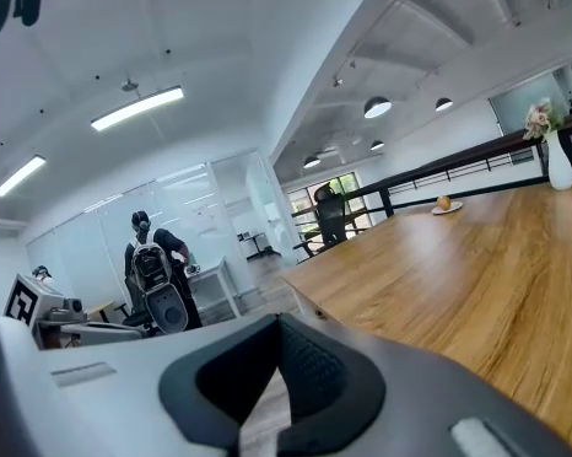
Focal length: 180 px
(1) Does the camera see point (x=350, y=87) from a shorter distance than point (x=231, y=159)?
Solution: No
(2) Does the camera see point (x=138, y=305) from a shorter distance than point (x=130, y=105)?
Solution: No
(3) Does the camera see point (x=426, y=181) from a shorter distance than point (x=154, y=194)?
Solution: No
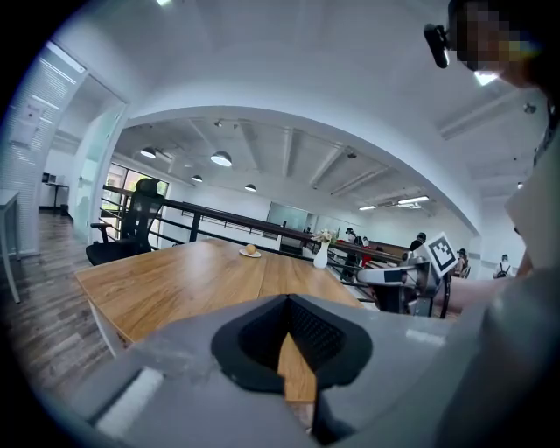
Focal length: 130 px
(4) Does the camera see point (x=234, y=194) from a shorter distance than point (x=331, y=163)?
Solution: No
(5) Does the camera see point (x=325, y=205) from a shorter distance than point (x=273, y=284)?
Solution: No
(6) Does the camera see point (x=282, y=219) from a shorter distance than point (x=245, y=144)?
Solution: No
